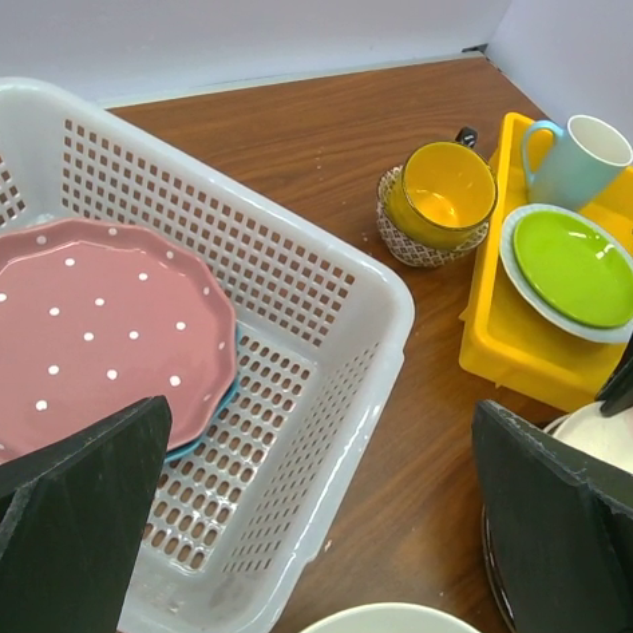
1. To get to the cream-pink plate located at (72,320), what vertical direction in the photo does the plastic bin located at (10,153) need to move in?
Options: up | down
down
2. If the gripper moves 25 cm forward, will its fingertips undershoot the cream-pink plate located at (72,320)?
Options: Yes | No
No
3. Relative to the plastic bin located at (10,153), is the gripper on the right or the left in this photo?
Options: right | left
right
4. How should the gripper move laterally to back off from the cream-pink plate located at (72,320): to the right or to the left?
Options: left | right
right
